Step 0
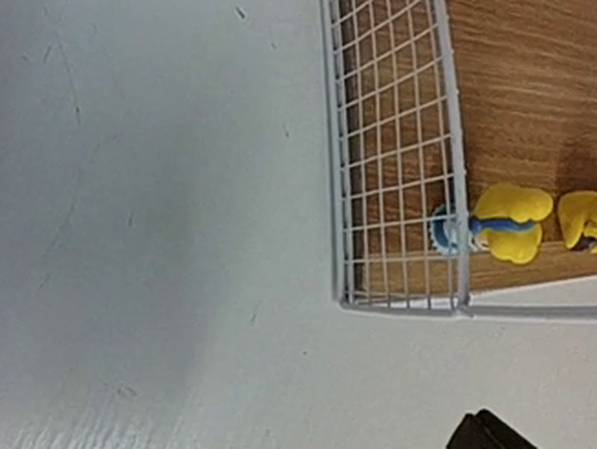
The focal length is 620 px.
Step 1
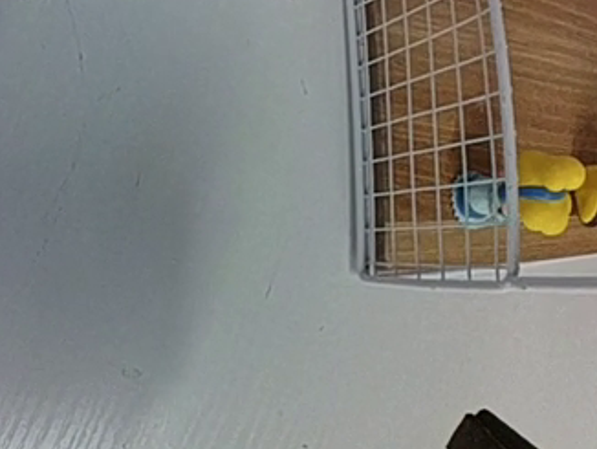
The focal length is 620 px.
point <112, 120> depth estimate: 8.0 in.
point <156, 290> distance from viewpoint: 8.3 in.
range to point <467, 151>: 10.2 in.
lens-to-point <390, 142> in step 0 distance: 10.5 in.
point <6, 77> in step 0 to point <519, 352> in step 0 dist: 10.7 in.
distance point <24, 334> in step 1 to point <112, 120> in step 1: 3.1 in.
